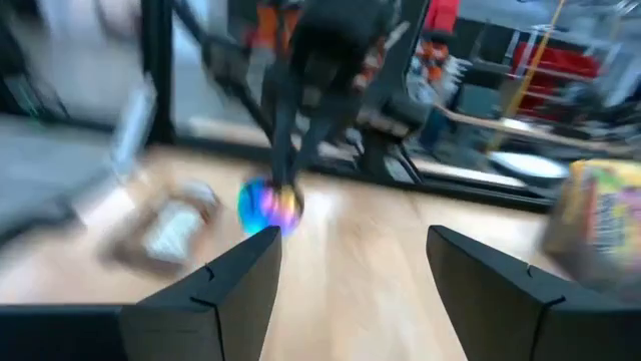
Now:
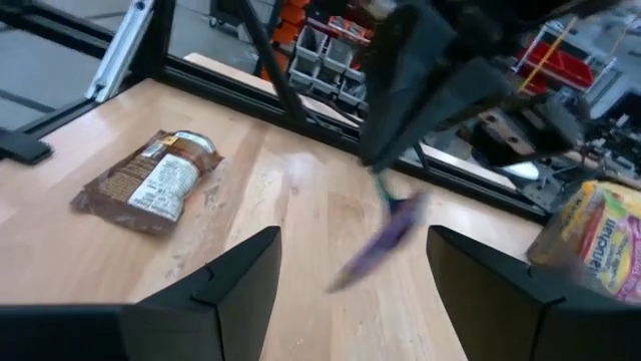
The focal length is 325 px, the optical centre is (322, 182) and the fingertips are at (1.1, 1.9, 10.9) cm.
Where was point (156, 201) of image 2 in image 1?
[170, 249]
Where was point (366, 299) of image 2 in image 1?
[366, 306]
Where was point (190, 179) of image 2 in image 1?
[198, 229]
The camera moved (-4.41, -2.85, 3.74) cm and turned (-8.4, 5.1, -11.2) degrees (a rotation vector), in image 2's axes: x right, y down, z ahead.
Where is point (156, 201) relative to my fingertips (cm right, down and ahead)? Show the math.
Match in image 1: (170, 249)
Lens distortion: small
With the camera's turn undone = (170, 249) rotated by (8.4, -5.1, 11.2) degrees = (130, 168)
Shift in y = 168 - 201 = -33 px
Pixels from centre = 168 - 182 = -14 px
Depth = (focal length · move down - pixels from centre · move ahead) / shift = (325 · (-2.85) - (-14) · 3.74) / (-33) = (-926.25 - (-52.36)) / (-33) = -873.89 / (-33) = 26.5 cm
Right of the camera = (x - centre x) · depth / focal length = (156 - 322) · 26.5 / 325 = -13.5 cm
Down from the camera = (y - centre y) · depth / focal length = (201 - 182) · 26.5 / 325 = 1.5 cm
Offset = (right, down, depth) - fingertips = (-13.5, 1.5, 26.5) - (1.1, 1.9, 10.9) = (-14.6, -0.4, 15.6) cm
Between the fingers? no
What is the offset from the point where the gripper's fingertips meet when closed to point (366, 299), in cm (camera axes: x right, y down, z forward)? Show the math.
Match in image 1: (366, 306)
Lens distortion: small
With the camera's turn undone = (366, 306) rotated by (8.4, -5.1, 11.2) degrees = (317, 257)
Shift in x = 317 - 366 = -49 px
Pixels from centre = 317 - 322 = -5 px
Depth = (focal length · move right - pixels from centre · move ahead) / shift = (325 · (-4.41) - (-5) · 3.74) / (-49) = (-1433.25 - (-18.7)) / (-49) = -1414.55 / (-49) = 28.9 cm
Right of the camera = (x - centre x) · depth / focal length = (366 - 322) · 28.9 / 325 = 3.9 cm
Down from the camera = (y - centre y) · depth / focal length = (299 - 182) · 28.9 / 325 = 10.4 cm
Offset = (right, down, depth) - fingertips = (3.9, 10.4, 28.9) - (1.1, 1.9, 10.9) = (2.8, 8.5, 18.0) cm
Between the fingers? no
